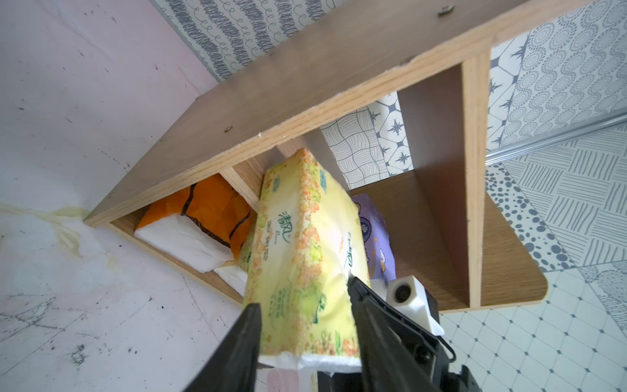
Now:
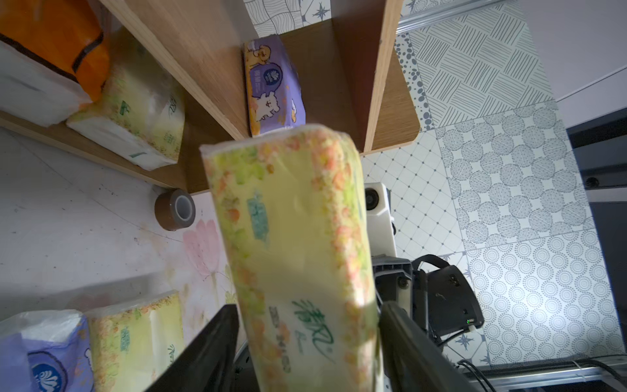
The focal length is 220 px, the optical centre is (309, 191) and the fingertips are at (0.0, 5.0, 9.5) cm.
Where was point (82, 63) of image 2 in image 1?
[234, 233]
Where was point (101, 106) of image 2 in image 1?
[237, 258]
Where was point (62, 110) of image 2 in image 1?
[215, 263]
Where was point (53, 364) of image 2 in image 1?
out of view
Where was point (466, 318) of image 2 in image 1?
out of view
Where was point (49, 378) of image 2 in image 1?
out of view
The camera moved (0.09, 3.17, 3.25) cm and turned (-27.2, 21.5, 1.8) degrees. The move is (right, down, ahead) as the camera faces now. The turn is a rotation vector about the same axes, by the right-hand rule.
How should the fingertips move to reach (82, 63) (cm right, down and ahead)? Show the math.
Same point in image 1: (234, 233)
Lens distortion: small, but non-square pixels can throw off triangulation
Depth ≈ 17.6 cm
Right of the camera ≈ -18.2 cm
Down from the camera ≈ -9.6 cm
Offset = (right, down, depth) − fingertips = (-18.2, -9.6, 17.6) − (0.0, 5.0, 9.5) = (-18.2, -14.6, 8.1) cm
Between the fingers? no
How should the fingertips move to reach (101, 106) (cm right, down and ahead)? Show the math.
Same point in image 1: (237, 258)
Lens distortion: small, but non-square pixels can throw off triangulation
Depth ≈ 20.6 cm
Right of the camera ≈ -19.6 cm
Down from the camera ≈ -7.5 cm
Offset = (right, down, depth) − fingertips = (-19.6, -7.5, 20.6) − (0.0, 5.0, 9.5) = (-19.6, -12.5, 11.1) cm
Between the fingers? no
